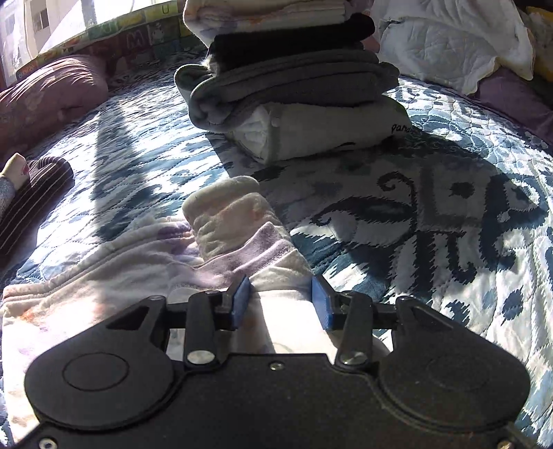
Find the distance between the pale garment at (221, 238) and the camera.
1. 11 cm
2. 17 cm
Answer:
2
Find the distance between the surface at (112, 235) and the camera.
1. 31 cm
2. 45 cm
3. 14 cm
4. 21 cm
Answer:
4
Find the distance between the quilted bed at (432, 214) and the camera.
1. 20 cm
2. 39 cm
3. 78 cm
4. 157 cm
Answer:
1
